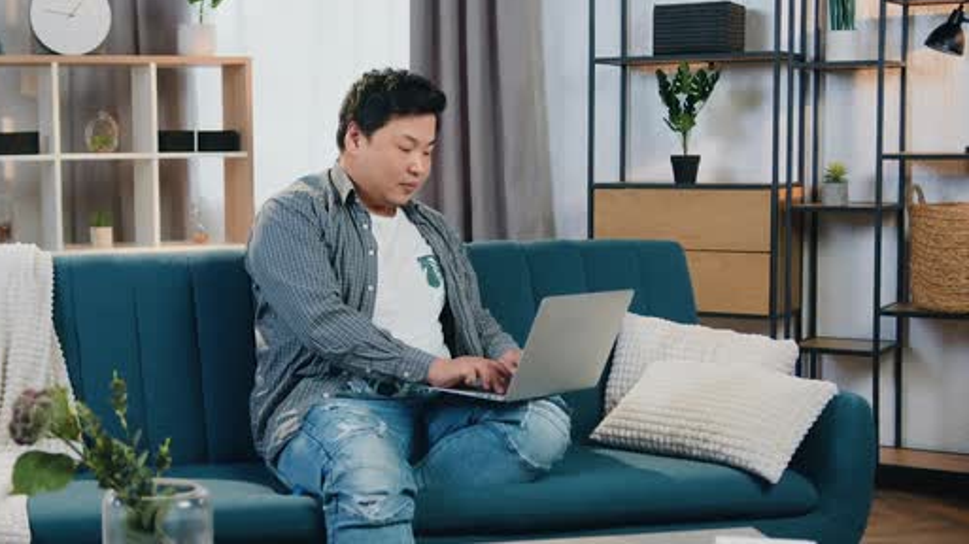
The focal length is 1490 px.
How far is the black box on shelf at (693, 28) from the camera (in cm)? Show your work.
Edges: (652, 29), (745, 25)
Actual span: about 27.4 cm
Span in pixels = sqrt((745 - 652)^2 + (29 - 25)^2) = 93 px
Depth = focal length * actual span / span in pixels = 1490 * 27.4 / 93 = 439.0 cm
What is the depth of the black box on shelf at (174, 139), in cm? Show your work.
Edges: (157, 140), (195, 140)
Actual span: about 12.2 cm
Span in pixels = 195 - 157 = 38 px
Depth = focal length * actual span / span in pixels = 1490 * 12.2 / 38 = 478.4 cm
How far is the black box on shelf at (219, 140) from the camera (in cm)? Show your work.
Edges: (197, 140), (241, 140)
Actual span: about 14.2 cm
Span in pixels = 241 - 197 = 44 px
Depth = focal length * actual span / span in pixels = 1490 * 14.2 / 44 = 480.9 cm
